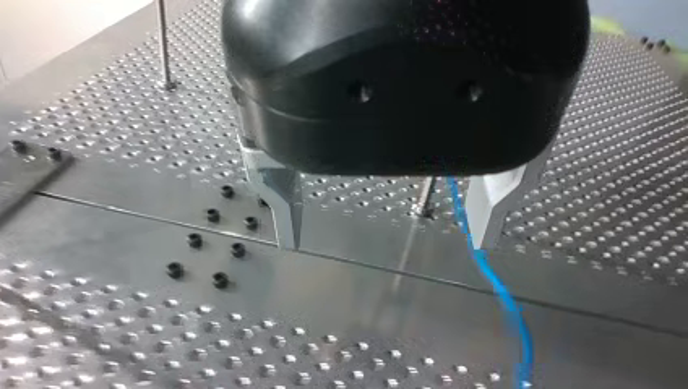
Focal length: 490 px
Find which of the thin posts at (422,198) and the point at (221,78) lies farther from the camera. The point at (221,78)
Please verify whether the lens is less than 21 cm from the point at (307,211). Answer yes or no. No
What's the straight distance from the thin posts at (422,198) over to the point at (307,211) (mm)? Roughly 95 mm
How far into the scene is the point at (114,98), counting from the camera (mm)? Roughly 486 mm
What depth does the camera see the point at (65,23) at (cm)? Roughly 154.8 cm
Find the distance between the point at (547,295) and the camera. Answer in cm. Roughly 35.6 cm
